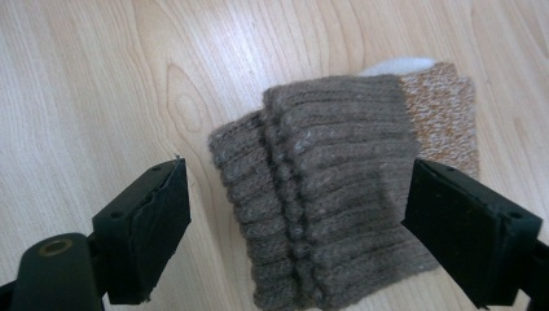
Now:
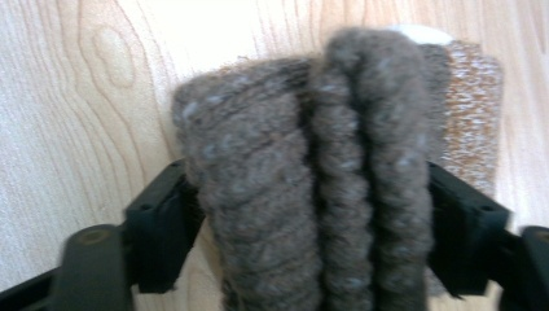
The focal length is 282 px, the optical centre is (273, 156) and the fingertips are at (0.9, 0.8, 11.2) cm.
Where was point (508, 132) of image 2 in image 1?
[519, 133]
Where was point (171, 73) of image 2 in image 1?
[225, 118]
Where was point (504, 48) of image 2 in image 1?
[502, 60]
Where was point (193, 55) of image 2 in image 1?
[238, 104]
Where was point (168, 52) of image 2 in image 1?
[222, 105]
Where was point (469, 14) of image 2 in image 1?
[460, 38]
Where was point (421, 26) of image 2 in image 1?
[407, 57]
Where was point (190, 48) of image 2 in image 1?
[236, 100]
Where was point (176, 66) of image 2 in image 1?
[228, 114]
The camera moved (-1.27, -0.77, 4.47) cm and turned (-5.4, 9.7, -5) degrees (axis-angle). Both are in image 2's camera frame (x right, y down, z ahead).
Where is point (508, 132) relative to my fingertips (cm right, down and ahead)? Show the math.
Match in image 1: (519, 133)
Lens distortion: small
With the camera's turn undone = (519, 133) rotated by (5.4, -9.7, 5) degrees = (449, 128)
Shift in x = 449 − 508 = -59 px
Pixels from centre = 449 − 273 = 176 px
Depth = (focal length × move right − pixels from centre × move ahead) / shift = (282 × (-1.27) − 176 × 4.47) / (-59) = (-358.14 − 786.72) / (-59) = -1144.86 / (-59) = 19.4 cm
Right of the camera ≈ 16.4 cm
Down from the camera ≈ -1.6 cm
From the fingertips = (right, down, depth) − fingertips = (16.4, -1.6, 19.4) − (0.9, 0.8, 11.2) = (15.5, -2.4, 8.2) cm
Between the fingers? no
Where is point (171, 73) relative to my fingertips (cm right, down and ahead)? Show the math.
Match in image 1: (225, 118)
Lens distortion: small
With the camera's turn undone = (225, 118) rotated by (5.4, -9.7, 5) degrees = (178, 82)
Shift in y = 82 − 73 = 9 px, too small to triangulate
Estimated depth ≈ 11.8 cm
Right of the camera = (x − centre x) × depth / focal length = (171 − 273) × 11.8 / 282 = -4.3 cm
Down from the camera = (y − centre y) × depth / focal length = (73 − 156) × 11.8 / 282 = -3.5 cm
From the fingertips = (right, down, depth) − fingertips = (-4.3, -3.5, 11.8) − (0.9, 0.8, 11.2) = (-5.2, -4.3, 0.6) cm
Between the fingers? no
